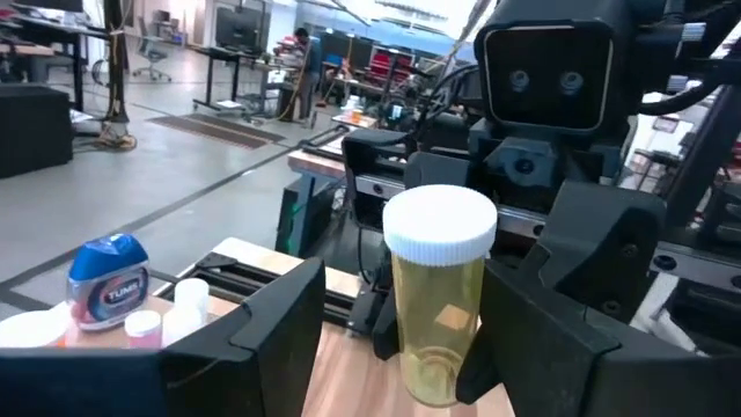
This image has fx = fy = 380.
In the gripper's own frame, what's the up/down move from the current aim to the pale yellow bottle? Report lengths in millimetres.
Shift 19 mm up to line up.
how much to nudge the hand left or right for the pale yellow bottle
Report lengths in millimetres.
8 mm right, more or less.
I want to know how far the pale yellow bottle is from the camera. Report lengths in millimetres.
Depth: 103 mm.
